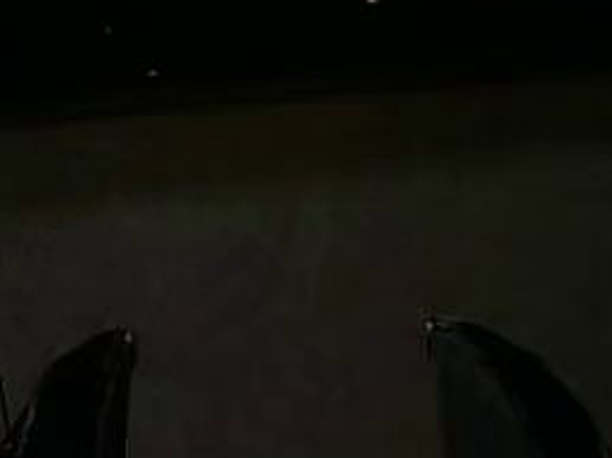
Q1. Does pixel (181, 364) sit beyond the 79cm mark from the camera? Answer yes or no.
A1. no

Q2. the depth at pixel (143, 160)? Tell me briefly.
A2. From the lens, pixel (143, 160) is about 36.4cm away.

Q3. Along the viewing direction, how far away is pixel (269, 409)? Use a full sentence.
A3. From the look of it, pixel (269, 409) is 46.6cm from the camera.

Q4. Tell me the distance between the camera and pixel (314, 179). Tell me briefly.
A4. The range from the camera to pixel (314, 179) is 39.3cm.

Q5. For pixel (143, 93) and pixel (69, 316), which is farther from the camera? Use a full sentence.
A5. Of pixel (143, 93) and pixel (69, 316), the more distant from the viewpoint is pixel (69, 316).

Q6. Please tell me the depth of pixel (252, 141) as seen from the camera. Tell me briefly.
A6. Measured from the camera, pixel (252, 141) is 37.3cm away.

